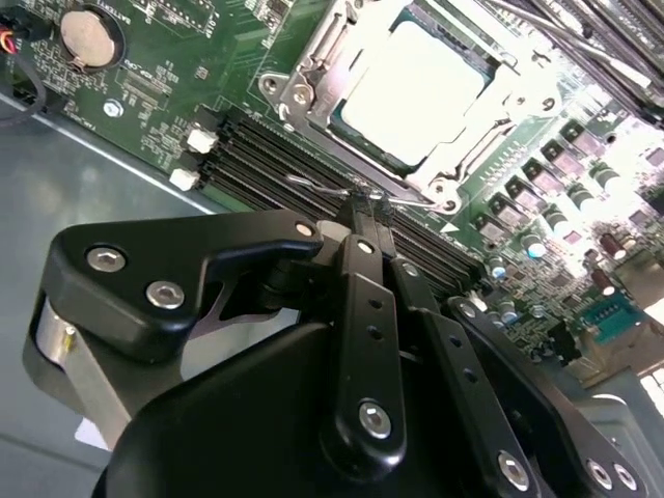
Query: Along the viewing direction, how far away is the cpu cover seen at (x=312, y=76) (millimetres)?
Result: approx. 155 mm
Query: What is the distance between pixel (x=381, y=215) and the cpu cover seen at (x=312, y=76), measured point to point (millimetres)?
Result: approx. 59 mm
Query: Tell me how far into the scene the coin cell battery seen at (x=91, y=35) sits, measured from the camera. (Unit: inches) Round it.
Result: approx. 6 in
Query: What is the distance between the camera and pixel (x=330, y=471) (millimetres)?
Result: approx. 60 mm
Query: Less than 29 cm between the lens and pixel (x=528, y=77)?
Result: yes
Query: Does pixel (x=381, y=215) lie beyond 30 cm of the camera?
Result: no
